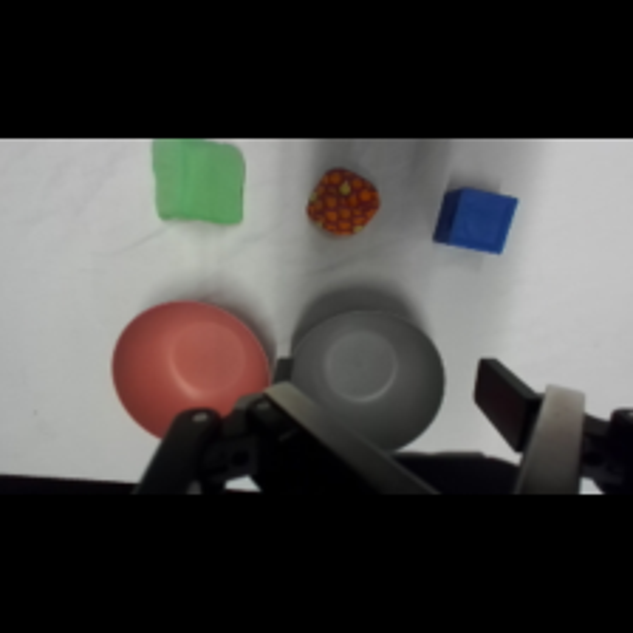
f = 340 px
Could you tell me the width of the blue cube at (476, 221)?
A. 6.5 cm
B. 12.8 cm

A

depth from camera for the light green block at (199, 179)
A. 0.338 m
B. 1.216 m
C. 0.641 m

A

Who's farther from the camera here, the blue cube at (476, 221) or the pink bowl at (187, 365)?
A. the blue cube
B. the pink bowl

B

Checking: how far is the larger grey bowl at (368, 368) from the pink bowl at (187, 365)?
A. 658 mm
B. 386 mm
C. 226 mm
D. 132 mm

C

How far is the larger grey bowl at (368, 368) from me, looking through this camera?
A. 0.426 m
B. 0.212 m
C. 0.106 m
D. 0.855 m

A

